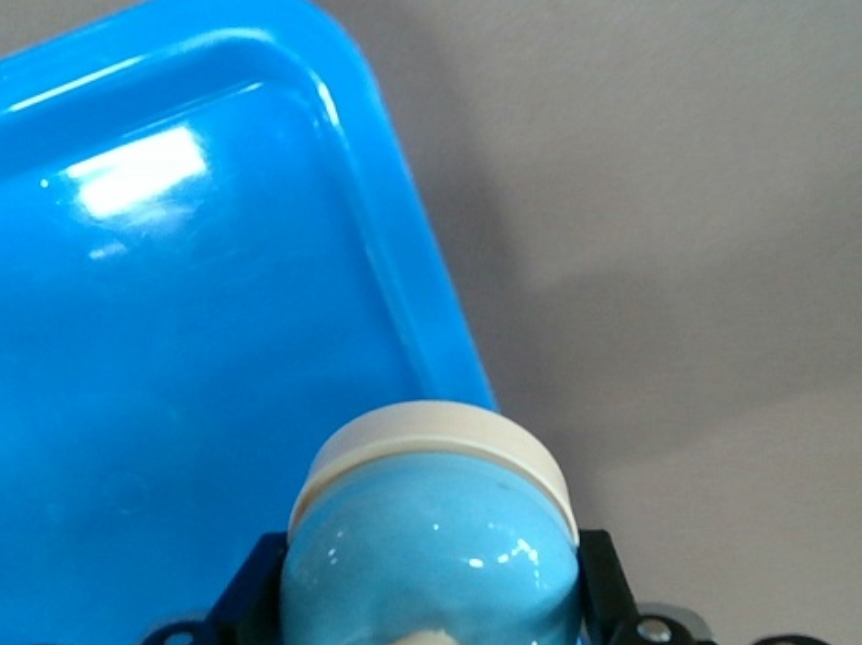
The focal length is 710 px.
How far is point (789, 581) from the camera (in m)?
0.248
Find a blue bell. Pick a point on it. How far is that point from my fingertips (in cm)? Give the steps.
Where the fingertips would meet: pixel (434, 561), depth ≈ 16.4 cm
Blue bell: pixel (433, 596), depth ≈ 11.8 cm
Ahead = object depth − fingertip depth = 11.8 − 16.4 = -4.6 cm
Right of the fingertips ≈ 0.3 cm
Down from the fingertips ≈ -1.1 cm
Straight-line distance = √(ahead² + right² + down²) = √((-4.6)² + 0.3² + (-1.1)²) = 4.7 cm
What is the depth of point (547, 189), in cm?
21.0
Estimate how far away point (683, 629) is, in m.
0.113
